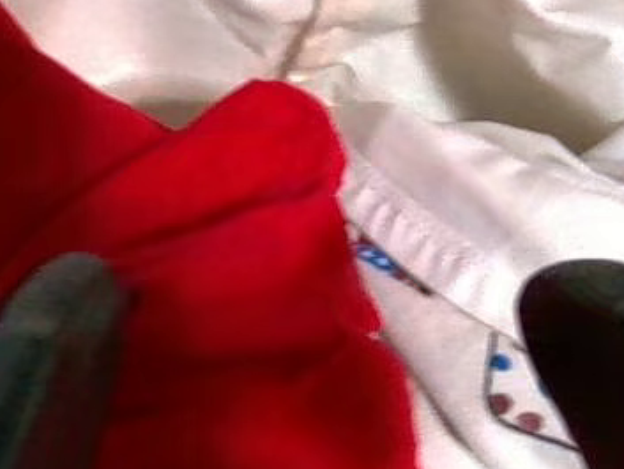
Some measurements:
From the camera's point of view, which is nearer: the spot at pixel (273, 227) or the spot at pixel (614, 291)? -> the spot at pixel (614, 291)
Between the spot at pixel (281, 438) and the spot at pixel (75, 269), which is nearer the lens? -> the spot at pixel (75, 269)
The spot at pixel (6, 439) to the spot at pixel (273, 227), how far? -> 7.4 cm
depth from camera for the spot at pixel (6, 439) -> 6.1 cm
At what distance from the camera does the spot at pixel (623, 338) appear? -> 7.9 cm
